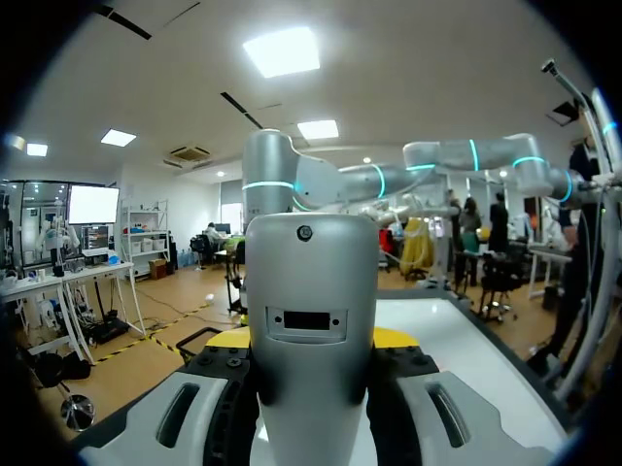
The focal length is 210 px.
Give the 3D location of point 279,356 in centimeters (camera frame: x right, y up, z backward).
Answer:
(-1.4, -4.5, -7.0)

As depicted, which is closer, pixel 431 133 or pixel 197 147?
pixel 431 133

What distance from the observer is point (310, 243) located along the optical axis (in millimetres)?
70

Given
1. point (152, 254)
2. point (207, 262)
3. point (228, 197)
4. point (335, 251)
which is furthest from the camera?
point (228, 197)

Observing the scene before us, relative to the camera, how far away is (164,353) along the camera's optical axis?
46.39 inches

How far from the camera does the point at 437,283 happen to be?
2.036m

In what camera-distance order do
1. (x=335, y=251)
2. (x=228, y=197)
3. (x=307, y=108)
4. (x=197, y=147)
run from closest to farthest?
(x=335, y=251) → (x=307, y=108) → (x=197, y=147) → (x=228, y=197)

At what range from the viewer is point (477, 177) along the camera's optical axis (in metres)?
3.458

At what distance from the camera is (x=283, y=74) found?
1608mm

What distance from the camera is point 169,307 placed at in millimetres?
2121

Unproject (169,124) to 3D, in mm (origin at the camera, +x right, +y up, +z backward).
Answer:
(-2127, 1686, -2071)

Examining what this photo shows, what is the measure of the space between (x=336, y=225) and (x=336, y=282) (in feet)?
0.064

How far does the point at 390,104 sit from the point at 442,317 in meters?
2.709

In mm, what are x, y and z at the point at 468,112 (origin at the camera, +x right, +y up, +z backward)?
(2131, 1790, -1835)

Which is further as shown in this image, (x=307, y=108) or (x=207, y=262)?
(x=207, y=262)

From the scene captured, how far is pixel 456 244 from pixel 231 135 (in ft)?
12.193

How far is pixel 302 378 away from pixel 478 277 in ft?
14.091

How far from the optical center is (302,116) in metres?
2.606

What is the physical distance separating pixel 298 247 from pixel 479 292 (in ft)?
11.572

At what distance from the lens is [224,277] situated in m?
3.875

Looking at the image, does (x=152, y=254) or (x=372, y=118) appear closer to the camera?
(x=372, y=118)

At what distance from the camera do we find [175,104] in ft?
5.452

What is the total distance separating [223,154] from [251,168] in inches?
170.56
